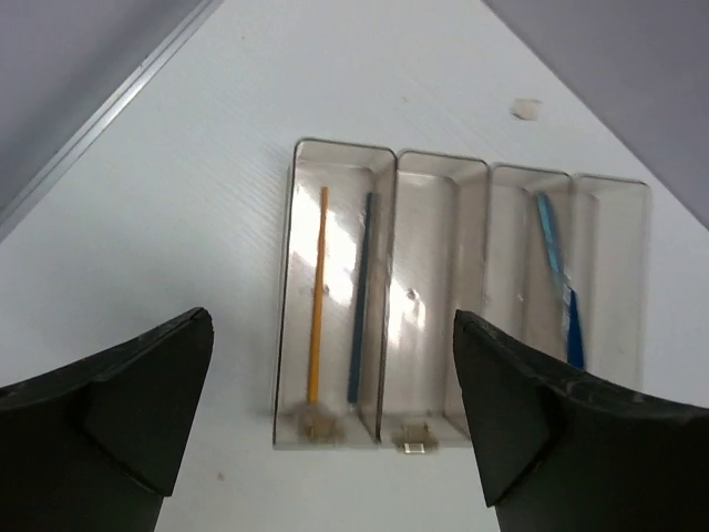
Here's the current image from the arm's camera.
(1) Depth to the spot at 622,378, please. In cm, please. Leave out the unit.
Solution: 44.4
(2) Depth to the wooden orange-toned chopstick seen at 319,288, please. In cm, please. Leave out the unit.
Solution: 38.0
(3) Depth to the blue knife seen at 556,278, please. In cm, please. Leave out the unit.
Solution: 42.6
(4) Depth to the dark blue chopstick seen at 362,293, please. In cm, please. Leave out the unit.
Solution: 38.9
(5) Depth to the spot at 377,439, please. In cm, please. Leave out the unit.
Solution: 35.2
(6) Depth to the spot at 227,482, please. In cm, please. Leave out the unit.
Solution: 36.8
(7) From this vantage point, how far off is the spot at 115,353? In cm, please. Leave out the unit.
Solution: 10.2
(8) Calculate the distance from the wooden orange-toned chopstick seen at 319,288 to the spot at 113,244. In cm, please. Leave out the unit.
Solution: 17.2
